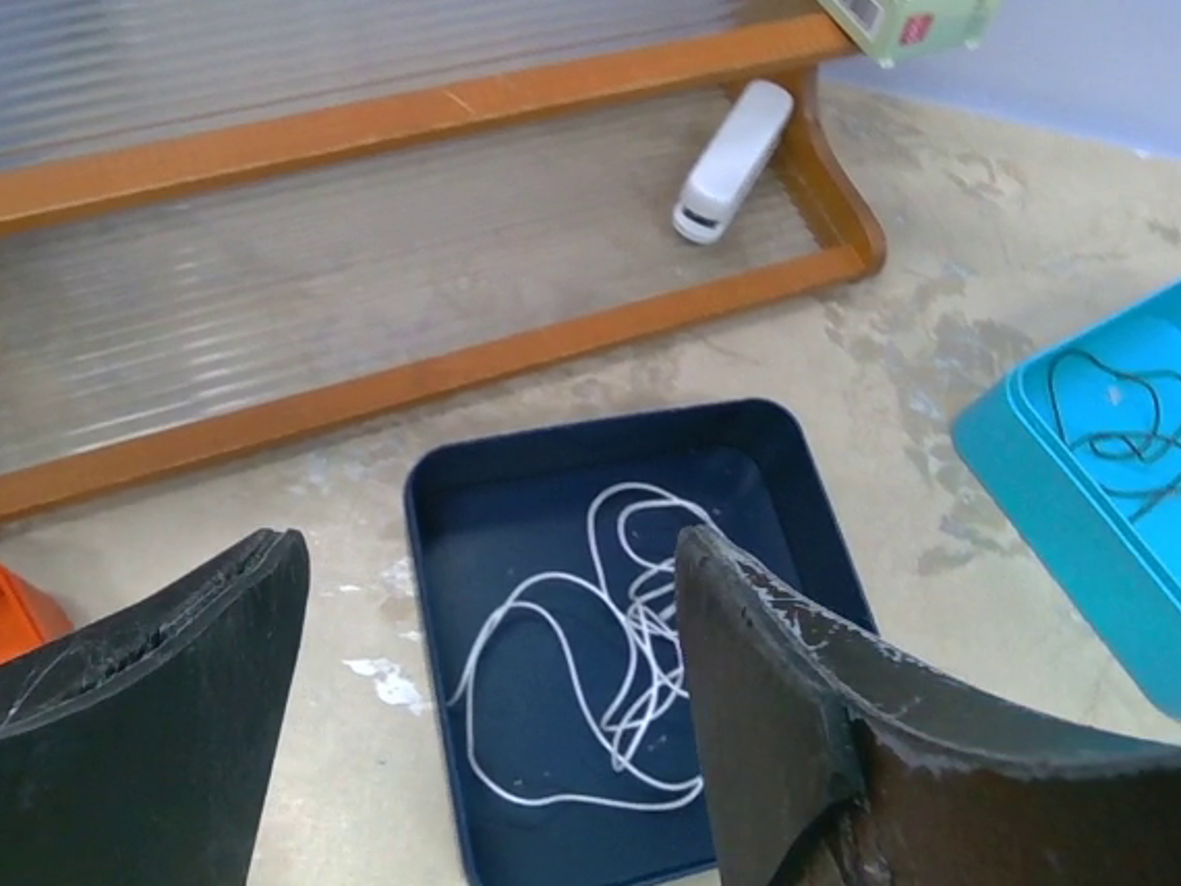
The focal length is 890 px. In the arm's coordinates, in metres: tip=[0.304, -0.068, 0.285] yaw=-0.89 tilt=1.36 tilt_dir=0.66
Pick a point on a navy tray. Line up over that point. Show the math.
Navy tray: pixel (500, 491)
Where the gripper would land: (449, 749)
Offset right in the image ~ 0.020 m
Offset up in the image ~ 0.127 m
Image right, in the arm's axes = (cos(yaw), sin(yaw)) = (cos(-0.89), sin(-0.89)) = (0.629, -0.777)
Image up, in the arm's axes = (-sin(yaw), cos(yaw)) = (0.777, 0.629)
Move = offset right * image right + offset up * image up = 0.020 * (0.629, -0.777) + 0.127 * (0.777, 0.629) = (0.111, 0.064) m
Target = tip + move = (0.304, -0.068) + (0.111, 0.064) = (0.415, -0.004) m
Distance to move = sqrt(0.111**2 + 0.064**2) = 0.128 m
Lined up to begin with (within 0.02 m)? 0.128 >= 0.02, so no
